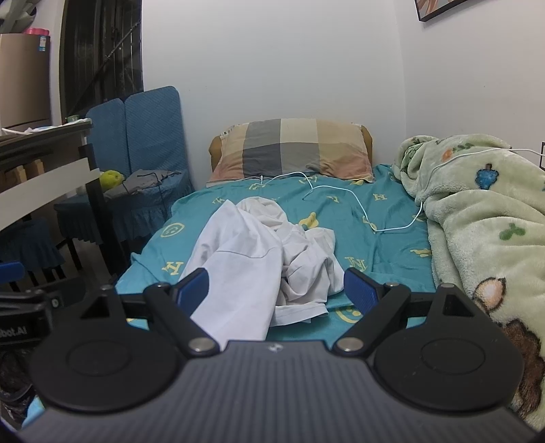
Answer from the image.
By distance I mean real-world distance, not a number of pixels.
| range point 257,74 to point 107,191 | 100 centimeters. |
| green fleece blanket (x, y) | 483,218 |
